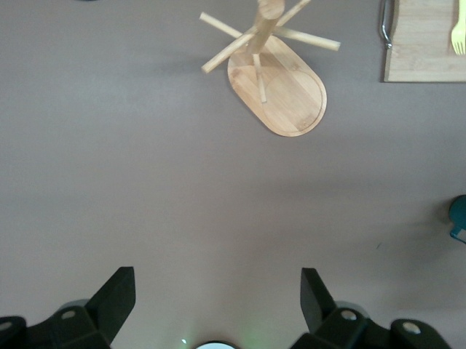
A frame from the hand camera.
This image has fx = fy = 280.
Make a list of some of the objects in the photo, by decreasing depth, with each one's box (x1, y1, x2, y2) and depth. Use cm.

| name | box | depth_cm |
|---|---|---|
| wooden mug tree | [200, 0, 340, 137] | 55.3 |
| wooden tray with handle | [382, 0, 466, 82] | 52.8 |

